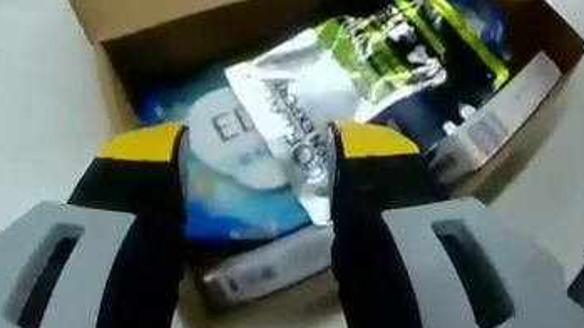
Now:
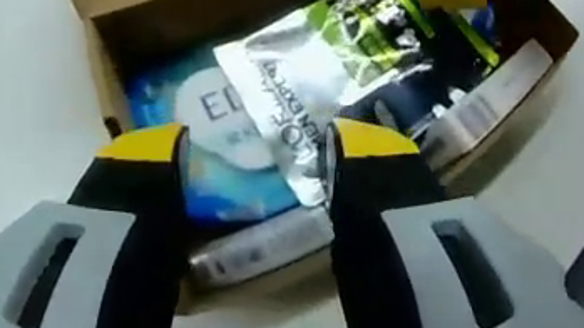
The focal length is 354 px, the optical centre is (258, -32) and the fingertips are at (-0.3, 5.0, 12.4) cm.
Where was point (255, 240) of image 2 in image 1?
[267, 258]
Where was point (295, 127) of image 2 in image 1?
[307, 147]
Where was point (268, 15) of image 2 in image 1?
[279, 35]
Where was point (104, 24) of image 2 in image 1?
[113, 47]
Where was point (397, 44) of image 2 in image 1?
[408, 61]
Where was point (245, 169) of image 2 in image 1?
[256, 189]
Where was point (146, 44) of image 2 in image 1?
[156, 65]
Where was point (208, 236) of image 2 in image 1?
[221, 255]
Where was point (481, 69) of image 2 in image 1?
[491, 84]
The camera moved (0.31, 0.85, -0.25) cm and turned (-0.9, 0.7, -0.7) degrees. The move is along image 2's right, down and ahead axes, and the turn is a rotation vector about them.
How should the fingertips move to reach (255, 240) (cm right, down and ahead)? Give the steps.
In image 1: (267, 258)
Lens distortion: too large to triangulate
Depth ≈ 14.2 cm
Right of the camera ≈ -0.2 cm
Down from the camera ≈ 13.9 cm
From the fingertips = (right, down, depth) − fingertips = (-0.2, 13.9, 14.2) − (-0.3, 5.0, 12.4) = (0.1, 8.9, 1.8) cm
Is that point where the fingertips would close? no
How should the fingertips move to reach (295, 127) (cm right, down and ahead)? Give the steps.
In image 1: (307, 147)
Lens distortion: too large to triangulate
Depth ≈ 18.7 cm
Right of the camera ≈ 2.1 cm
Down from the camera ≈ 9.1 cm
From the fingertips = (right, down, depth) − fingertips = (2.1, 9.1, 18.7) − (-0.3, 5.0, 12.4) = (2.4, 4.1, 6.3) cm
Is that point where the fingertips would close? no
